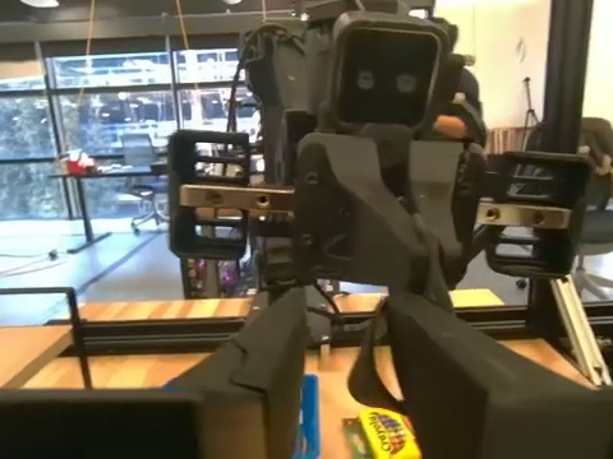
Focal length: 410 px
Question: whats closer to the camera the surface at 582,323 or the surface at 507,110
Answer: The surface at 582,323.

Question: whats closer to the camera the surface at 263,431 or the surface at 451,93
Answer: The surface at 263,431.

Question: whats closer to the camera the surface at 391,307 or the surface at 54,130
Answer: The surface at 391,307.

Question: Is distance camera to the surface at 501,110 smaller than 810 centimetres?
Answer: Yes.

